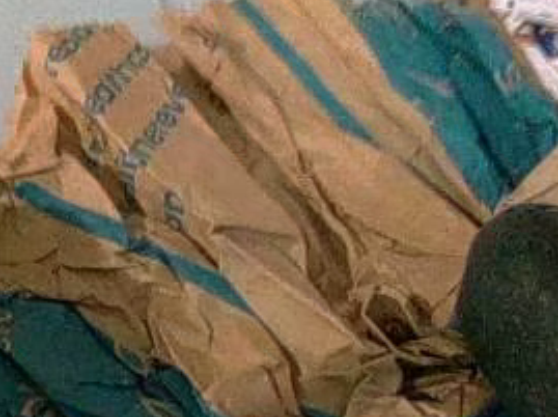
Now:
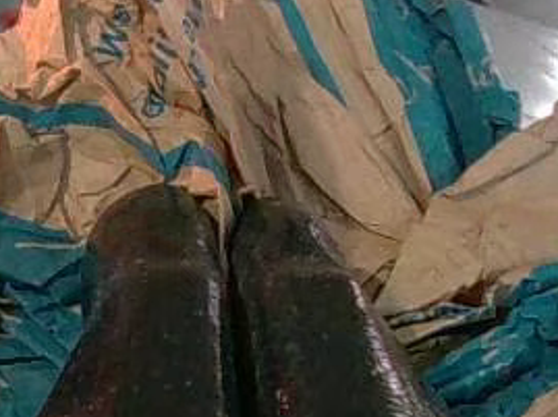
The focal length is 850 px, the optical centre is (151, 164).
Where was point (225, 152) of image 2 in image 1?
moved
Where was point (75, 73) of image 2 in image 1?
moved
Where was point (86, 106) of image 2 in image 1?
moved
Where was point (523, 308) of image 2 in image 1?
on the gripper
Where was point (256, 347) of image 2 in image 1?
on the gripper
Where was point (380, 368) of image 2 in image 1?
on the gripper
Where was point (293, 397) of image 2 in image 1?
on the gripper
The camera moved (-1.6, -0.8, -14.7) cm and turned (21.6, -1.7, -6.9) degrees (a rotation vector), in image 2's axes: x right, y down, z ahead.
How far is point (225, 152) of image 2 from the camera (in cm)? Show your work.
Same point in image 1: it moved, so can't triangulate
Depth ≈ 11.4 cm
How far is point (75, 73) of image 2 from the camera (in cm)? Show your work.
Same point in image 1: it moved, so can't triangulate
Depth ≈ 11.2 cm
